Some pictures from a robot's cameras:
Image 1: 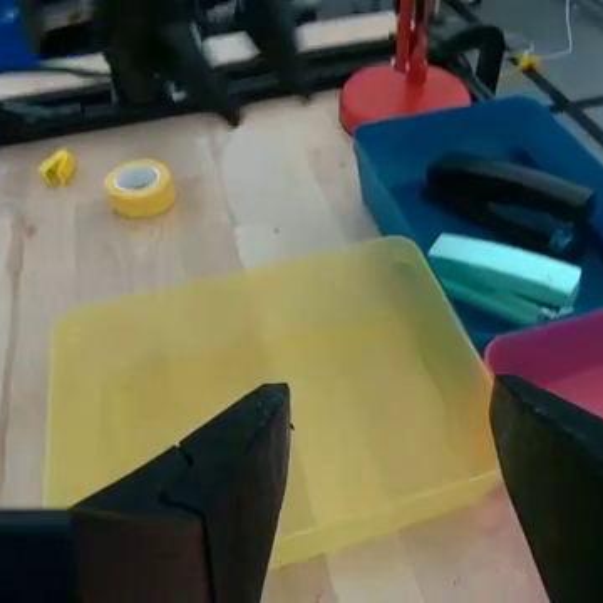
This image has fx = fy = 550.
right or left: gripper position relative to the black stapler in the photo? left
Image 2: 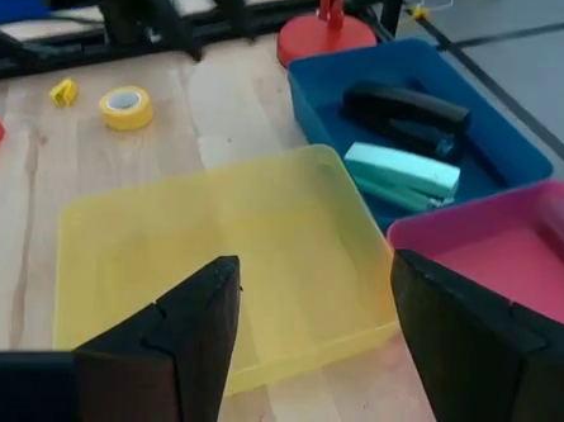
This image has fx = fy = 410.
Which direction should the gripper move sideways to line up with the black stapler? right
